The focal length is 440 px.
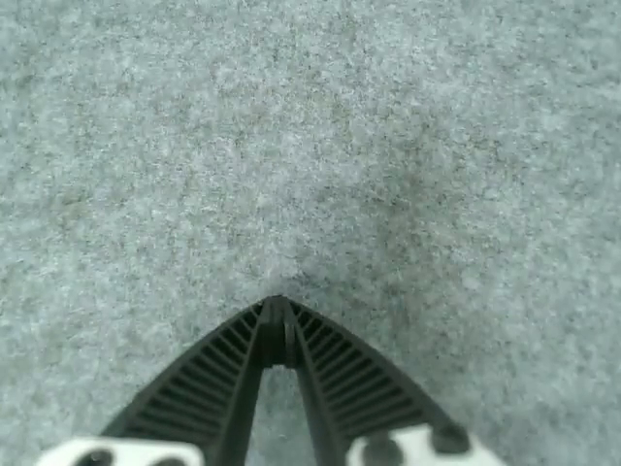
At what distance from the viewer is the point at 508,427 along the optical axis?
0.491 feet

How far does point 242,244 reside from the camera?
6.29 inches

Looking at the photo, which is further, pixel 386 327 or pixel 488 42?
pixel 488 42

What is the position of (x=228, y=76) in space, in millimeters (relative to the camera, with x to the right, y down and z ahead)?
(-33, -64, 179)

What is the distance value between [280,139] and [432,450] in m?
0.128

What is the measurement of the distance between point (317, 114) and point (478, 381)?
0.383ft

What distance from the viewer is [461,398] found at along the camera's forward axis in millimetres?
151

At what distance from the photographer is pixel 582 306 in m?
0.164

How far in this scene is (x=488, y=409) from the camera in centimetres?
15.1

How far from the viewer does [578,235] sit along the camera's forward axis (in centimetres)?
17.3

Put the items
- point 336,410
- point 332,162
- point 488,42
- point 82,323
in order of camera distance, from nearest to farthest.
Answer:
point 336,410 → point 82,323 → point 332,162 → point 488,42

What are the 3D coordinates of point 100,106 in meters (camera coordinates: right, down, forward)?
(-0.080, -0.049, 0.169)

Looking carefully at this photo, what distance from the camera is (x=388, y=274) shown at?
0.161 metres

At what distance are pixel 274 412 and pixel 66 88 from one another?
14.3 centimetres

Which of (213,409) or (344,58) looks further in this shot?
(344,58)

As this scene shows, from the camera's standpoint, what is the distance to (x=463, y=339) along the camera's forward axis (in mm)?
157

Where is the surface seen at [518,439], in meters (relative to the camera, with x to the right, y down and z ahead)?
(0.071, 0.070, 0.149)

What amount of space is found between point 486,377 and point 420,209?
6.5cm

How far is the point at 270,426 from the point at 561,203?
0.140 meters

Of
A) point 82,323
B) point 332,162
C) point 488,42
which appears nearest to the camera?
point 82,323

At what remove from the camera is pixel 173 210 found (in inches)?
6.33

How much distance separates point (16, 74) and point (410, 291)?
0.564ft

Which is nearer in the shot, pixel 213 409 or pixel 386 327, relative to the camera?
pixel 213 409
